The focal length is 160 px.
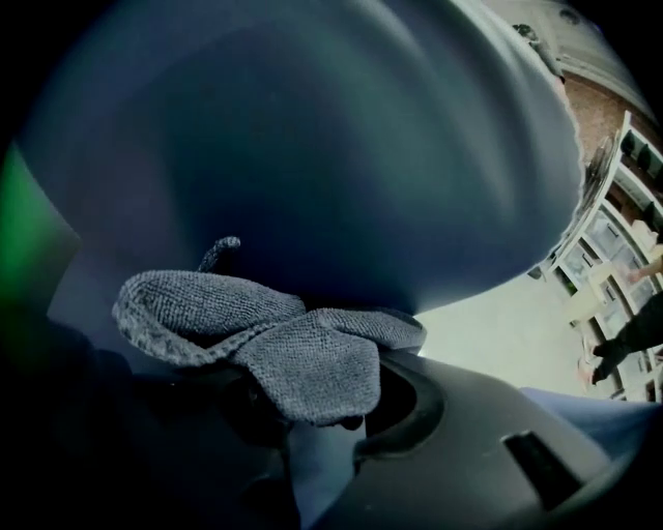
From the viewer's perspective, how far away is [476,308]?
73.5 centimetres
